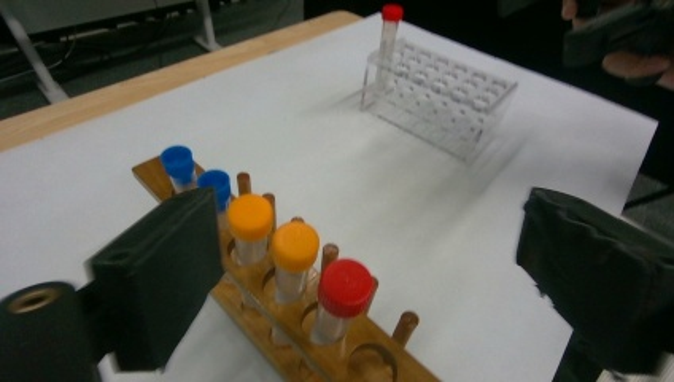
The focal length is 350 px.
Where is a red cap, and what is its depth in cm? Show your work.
Pixel: (347, 282)
Edges: (336, 315), (354, 261)
Apparent size = √((354 - 336)² + (315 - 261)²) = 57 px
True size ≈ 2.1 cm
Distance = focal length · true size / apparent size = 350 · 2.1 / 57 = 12.9 cm
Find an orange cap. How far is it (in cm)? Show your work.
Pixel: (248, 210)
Edges: (250, 194), (250, 241)
Apparent size = 241 - 194 = 47 px
True size ≈ 2.2 cm
Distance = focal length · true size / apparent size = 350 · 2.2 / 47 = 16.4 cm
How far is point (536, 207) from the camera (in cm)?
8.0
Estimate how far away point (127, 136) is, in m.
0.382
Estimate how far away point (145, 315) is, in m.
0.061
